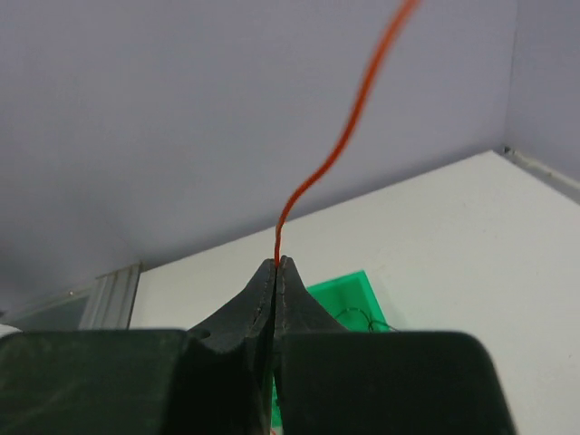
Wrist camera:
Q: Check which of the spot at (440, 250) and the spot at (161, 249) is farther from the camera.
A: The spot at (161, 249)
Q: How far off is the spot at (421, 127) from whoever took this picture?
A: Around 643 mm
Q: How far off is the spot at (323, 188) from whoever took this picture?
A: Around 671 mm
